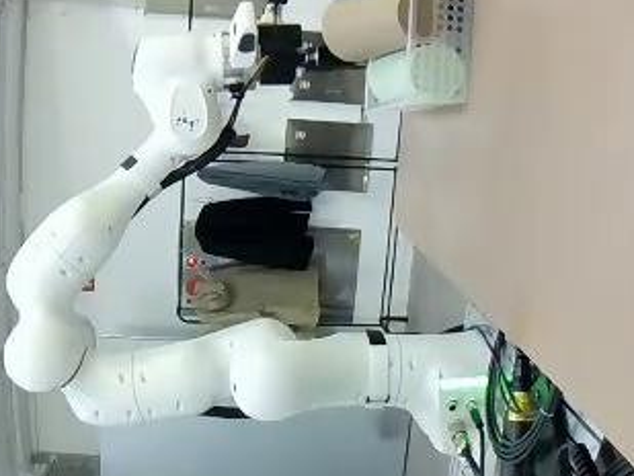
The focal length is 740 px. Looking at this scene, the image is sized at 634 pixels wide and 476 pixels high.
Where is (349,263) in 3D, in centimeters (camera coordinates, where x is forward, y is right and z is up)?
(437.1, 19.3, -14.9)

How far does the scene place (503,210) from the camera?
27.21 inches

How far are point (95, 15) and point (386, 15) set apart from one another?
365.4 centimetres

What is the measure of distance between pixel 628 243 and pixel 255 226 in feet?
12.362

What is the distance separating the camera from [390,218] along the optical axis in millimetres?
4343

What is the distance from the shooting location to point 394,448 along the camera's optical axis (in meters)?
4.319

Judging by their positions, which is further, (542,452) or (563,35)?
(542,452)

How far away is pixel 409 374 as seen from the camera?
102.6cm

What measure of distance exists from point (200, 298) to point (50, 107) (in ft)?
4.719

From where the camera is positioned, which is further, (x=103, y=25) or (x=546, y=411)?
(x=103, y=25)

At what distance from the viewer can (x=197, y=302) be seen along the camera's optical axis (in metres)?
4.204

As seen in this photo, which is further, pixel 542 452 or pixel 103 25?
pixel 103 25

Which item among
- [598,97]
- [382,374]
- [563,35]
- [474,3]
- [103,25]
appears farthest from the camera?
[103,25]

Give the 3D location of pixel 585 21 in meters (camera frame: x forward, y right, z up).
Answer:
(0.523, 0.201, 0.168)

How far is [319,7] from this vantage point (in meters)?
4.131

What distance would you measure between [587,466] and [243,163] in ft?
11.682

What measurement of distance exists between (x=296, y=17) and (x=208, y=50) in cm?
327.4

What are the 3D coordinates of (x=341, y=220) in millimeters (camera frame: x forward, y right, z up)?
(4322, 143, 103)

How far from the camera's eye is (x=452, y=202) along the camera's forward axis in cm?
86.4

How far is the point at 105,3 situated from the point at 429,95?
12.129 feet

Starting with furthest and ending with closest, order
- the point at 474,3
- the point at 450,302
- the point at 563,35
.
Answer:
the point at 450,302
the point at 474,3
the point at 563,35

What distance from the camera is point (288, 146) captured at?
419.8 centimetres

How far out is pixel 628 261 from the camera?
1.471 ft
